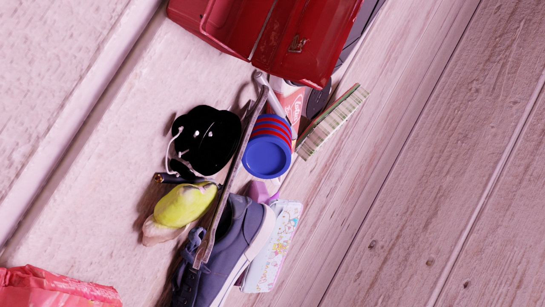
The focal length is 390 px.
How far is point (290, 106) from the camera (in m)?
0.674
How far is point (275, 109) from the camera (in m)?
0.612
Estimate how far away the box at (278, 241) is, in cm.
75.3
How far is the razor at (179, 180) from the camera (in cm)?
54.6
